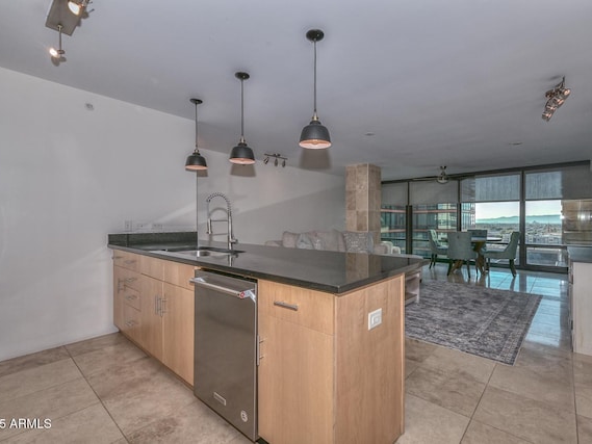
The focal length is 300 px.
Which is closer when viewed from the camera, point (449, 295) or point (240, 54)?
point (240, 54)

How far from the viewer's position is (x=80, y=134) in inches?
118

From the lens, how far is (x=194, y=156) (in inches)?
122

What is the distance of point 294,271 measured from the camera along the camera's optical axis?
1.48 m

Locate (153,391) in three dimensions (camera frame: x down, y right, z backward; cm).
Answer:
(118, -99, -212)

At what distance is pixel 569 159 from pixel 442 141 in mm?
3327

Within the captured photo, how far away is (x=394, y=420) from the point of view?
5.18ft

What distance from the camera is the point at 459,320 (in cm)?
339

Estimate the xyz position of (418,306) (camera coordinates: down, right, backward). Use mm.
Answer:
(1151, 1683, -3990)

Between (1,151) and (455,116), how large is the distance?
4.46 metres

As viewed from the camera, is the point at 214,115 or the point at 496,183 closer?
the point at 214,115

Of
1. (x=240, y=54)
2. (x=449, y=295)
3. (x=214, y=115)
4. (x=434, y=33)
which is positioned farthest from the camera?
(x=449, y=295)

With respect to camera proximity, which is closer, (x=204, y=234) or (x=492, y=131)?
(x=492, y=131)

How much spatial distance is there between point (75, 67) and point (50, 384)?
2473 millimetres

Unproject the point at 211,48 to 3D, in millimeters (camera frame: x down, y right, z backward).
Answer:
(-1254, -604, -2176)

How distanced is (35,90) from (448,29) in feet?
11.2

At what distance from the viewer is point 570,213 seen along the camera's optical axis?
609cm

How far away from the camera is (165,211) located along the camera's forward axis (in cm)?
356

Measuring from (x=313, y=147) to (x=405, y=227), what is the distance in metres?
7.14

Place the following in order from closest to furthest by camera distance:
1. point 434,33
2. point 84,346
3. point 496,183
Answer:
point 434,33 < point 84,346 < point 496,183

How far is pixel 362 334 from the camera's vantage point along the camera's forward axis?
1.32 m

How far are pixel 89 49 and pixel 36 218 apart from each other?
1563 mm

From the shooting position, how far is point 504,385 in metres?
2.10
